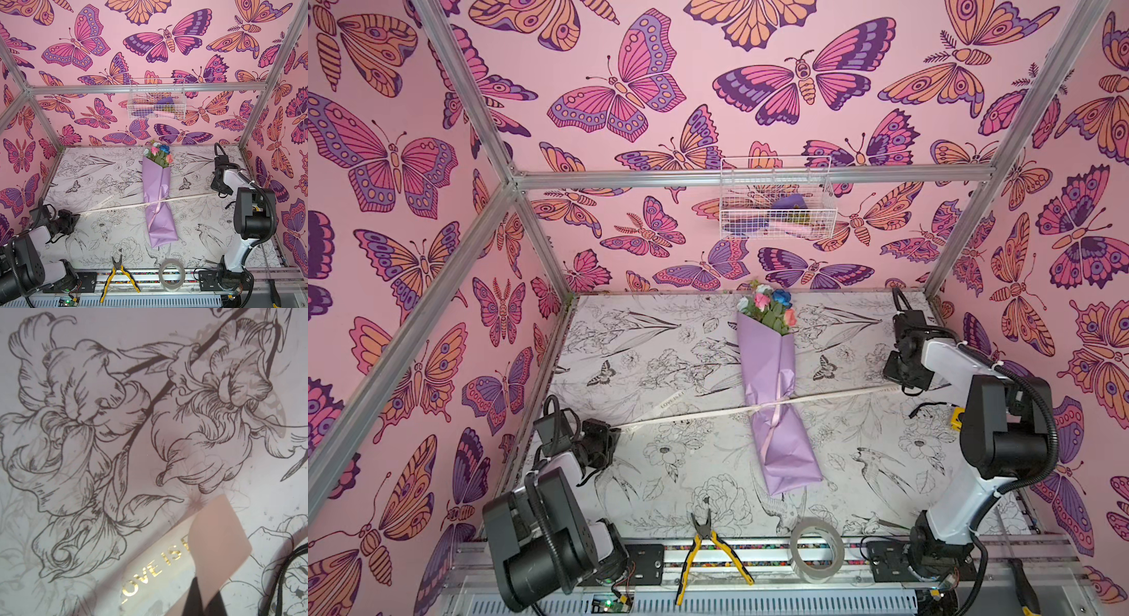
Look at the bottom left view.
**Find the distance between the spot at pixel x=97, y=407 and the camera. Report lengths in centimetres. Roughly is fine. Return JSON.**
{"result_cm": 14}

**What's the range from the camera to the spot at pixel x=66, y=369 (centimetres)? Roughly is fine. Return JSON.**
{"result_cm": 14}

**how far the spot at pixel x=235, y=331 from the spot at pixel x=182, y=352
Report lengths in centimetres. Roughly is fine. Return JSON.**
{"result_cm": 4}

**Camera-to-spot at pixel x=212, y=369 range (centimetres)? Roughly is fine. Return JSON.**
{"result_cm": 13}

